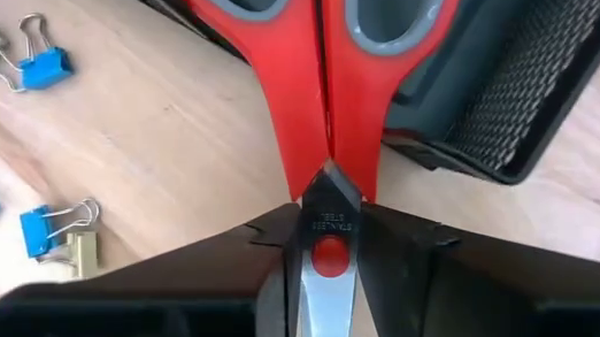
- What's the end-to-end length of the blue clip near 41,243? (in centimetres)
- 1.6 centimeters
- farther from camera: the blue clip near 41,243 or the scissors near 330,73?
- the blue clip
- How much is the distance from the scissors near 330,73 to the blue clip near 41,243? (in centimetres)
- 11.5 centimeters
